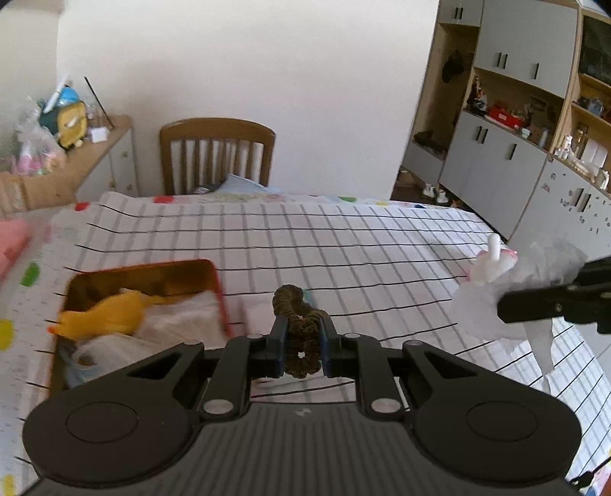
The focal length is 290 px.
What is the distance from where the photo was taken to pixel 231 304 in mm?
345

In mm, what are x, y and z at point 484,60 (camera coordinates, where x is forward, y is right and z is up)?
(1680, 1592, 1693)

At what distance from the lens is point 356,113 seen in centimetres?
116.1

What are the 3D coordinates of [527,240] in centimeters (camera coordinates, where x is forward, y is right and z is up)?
(169.1, 172.7, 10.9)

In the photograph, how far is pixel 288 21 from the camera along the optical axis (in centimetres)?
82.7

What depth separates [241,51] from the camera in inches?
34.05

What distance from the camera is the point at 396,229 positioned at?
0.55m

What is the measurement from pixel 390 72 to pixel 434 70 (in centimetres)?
206.5

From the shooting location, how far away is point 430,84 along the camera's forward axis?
2498 mm

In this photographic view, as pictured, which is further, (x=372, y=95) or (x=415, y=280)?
(x=372, y=95)

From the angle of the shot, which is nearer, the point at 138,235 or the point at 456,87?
the point at 138,235

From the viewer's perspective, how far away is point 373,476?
38 mm

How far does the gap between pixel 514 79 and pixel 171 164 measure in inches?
98.86

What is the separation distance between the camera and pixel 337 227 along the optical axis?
51.7 cm

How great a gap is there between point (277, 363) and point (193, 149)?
112.4cm

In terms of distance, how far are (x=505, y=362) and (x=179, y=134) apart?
1149mm

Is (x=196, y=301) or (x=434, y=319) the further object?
(x=434, y=319)

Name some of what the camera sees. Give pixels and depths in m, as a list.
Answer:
- brown scrunchie (300, 332): 0.133 m
- wooden chair (217, 152): 1.068 m
- checked bedspread (343, 244): 0.482 m
- yellow rubber chicken (111, 316): 0.228 m
- cluttered sideboard (102, 152): 0.641 m
- open red tin (219, 293): 0.276 m
